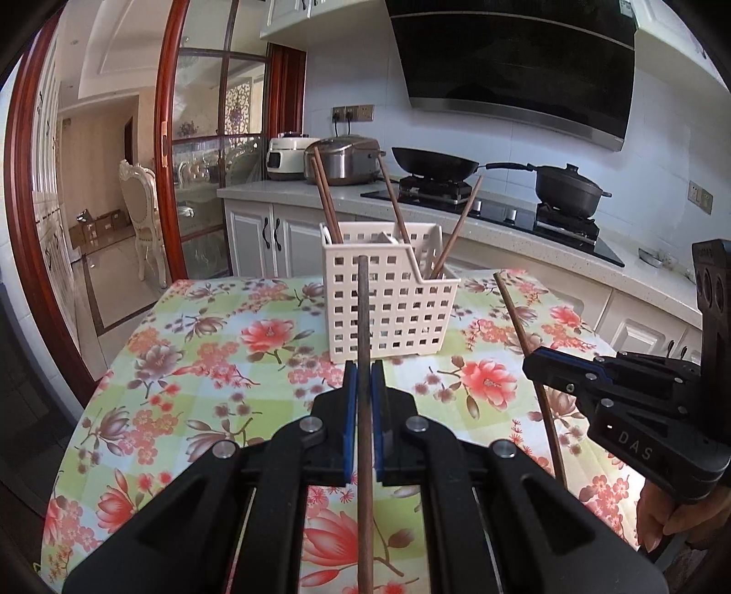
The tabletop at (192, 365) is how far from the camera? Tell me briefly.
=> The distance from the camera to the tabletop at (192, 365) is 0.301 m.
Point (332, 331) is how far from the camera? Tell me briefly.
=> The distance from the camera to point (332, 331) is 0.301 m.
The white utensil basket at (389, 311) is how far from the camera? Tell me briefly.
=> The distance from the camera to the white utensil basket at (389, 311) is 0.301 m.
